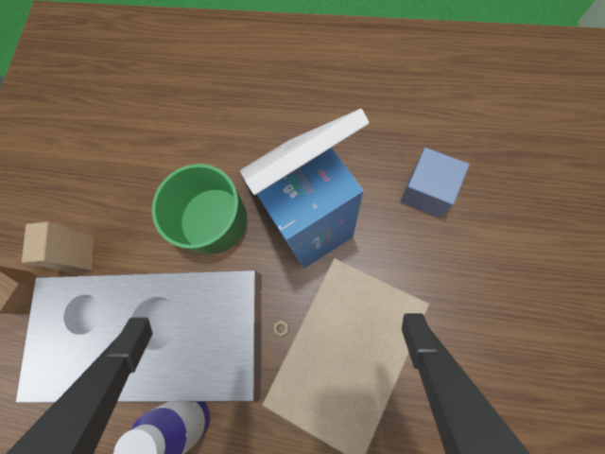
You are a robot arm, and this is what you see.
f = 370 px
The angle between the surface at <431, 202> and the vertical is 0°.
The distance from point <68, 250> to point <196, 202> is 12.6 cm.
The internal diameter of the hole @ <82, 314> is 3.6 cm.
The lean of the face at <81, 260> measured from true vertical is 0°.
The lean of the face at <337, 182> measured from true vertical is 90°.
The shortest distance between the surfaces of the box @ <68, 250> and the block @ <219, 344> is 0.9 cm.
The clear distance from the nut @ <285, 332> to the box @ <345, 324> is 1.0 cm.
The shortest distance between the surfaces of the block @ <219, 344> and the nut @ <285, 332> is 1.3 cm.
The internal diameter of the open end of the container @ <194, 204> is 7.4 cm.
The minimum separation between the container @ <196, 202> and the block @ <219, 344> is 2.0 cm.
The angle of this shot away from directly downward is 15°.
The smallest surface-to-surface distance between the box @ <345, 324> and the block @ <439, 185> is 8.5 cm.
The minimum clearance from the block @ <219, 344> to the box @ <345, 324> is 0.8 cm.
